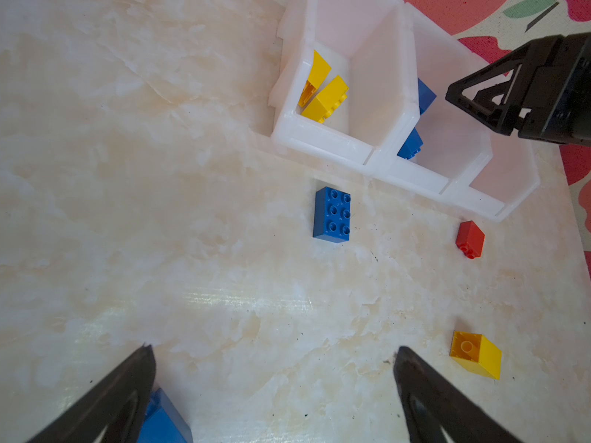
range to the surface at (x=58, y=274): 0.155 m.
the surface at (x=480, y=277) distance from lens: 0.389 m.
depth at the surface at (x=79, y=250): 0.163 m.
the surface at (x=39, y=279) vs the surface at (x=521, y=33) nearer: The surface at (x=39, y=279).
the surface at (x=166, y=178) distance to camera: 0.200 m.
measured depth of the surface at (x=2, y=252): 0.143 m.
point-to-point distance the surface at (x=166, y=178)–the surface at (x=2, y=252): 0.110 m.
